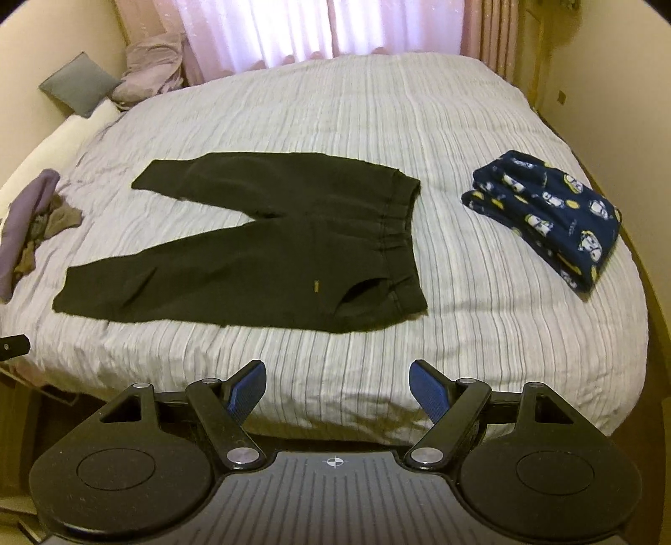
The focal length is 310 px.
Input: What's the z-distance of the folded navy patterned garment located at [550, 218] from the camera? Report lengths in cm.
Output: It's 45.0 centimetres away.
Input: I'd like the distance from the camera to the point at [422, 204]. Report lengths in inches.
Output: Roughly 22.8 inches from the viewpoint.
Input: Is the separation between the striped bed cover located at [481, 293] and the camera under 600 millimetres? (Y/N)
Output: Y
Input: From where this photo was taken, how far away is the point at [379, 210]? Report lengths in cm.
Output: It's 57.5 centimetres away.
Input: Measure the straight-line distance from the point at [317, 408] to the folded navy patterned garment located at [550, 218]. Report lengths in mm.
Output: It comes to 499 millimetres.
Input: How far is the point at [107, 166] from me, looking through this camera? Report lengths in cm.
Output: Around 88.8 centimetres.
